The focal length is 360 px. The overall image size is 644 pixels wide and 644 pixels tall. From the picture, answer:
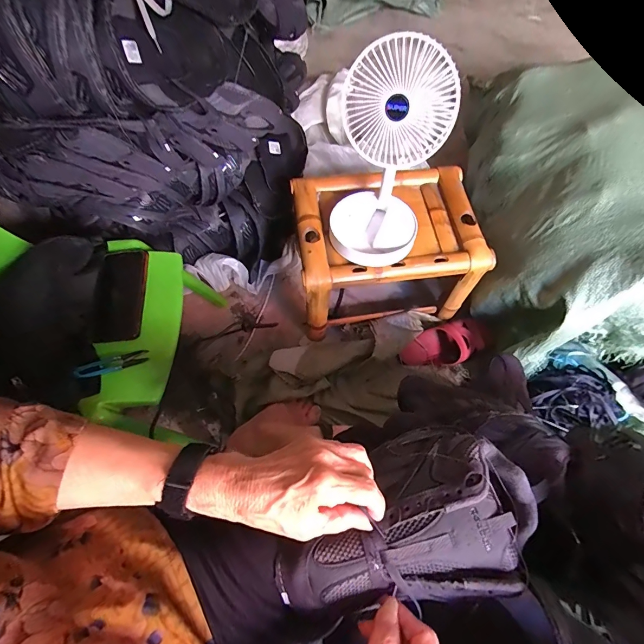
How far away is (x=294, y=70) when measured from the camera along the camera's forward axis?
1112mm

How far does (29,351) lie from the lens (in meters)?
0.58

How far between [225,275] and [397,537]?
710 mm

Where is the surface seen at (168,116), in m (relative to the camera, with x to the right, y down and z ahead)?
(-0.261, -0.350, 0.604)

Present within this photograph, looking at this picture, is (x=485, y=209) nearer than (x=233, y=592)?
No

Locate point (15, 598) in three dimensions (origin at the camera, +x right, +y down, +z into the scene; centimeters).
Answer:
(-18.9, 17.0, 21.9)

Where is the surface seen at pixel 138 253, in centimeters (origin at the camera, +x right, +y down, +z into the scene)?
(-33.1, -12.4, 64.1)

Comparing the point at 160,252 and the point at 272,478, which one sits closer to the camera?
the point at 272,478

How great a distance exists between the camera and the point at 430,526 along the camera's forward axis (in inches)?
12.15

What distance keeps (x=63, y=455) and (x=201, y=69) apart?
69.4 cm

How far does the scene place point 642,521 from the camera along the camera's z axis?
1.162 feet

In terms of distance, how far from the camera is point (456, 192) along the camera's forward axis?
0.73 meters

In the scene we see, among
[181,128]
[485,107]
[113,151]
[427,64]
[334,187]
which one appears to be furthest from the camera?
[485,107]

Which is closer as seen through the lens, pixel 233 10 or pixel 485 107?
pixel 233 10

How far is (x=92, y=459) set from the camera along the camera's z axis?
11.18 inches

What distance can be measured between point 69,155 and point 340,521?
27.04 inches

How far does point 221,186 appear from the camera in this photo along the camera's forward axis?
80.5 cm

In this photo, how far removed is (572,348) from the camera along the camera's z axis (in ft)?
2.83

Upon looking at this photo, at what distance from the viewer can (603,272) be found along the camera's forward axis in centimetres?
57.3

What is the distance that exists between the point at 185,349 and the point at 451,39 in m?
1.64

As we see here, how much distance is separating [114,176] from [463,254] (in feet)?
2.17

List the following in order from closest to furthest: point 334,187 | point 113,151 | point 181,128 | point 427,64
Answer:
point 427,64 → point 113,151 → point 181,128 → point 334,187

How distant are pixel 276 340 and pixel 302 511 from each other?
59.8cm
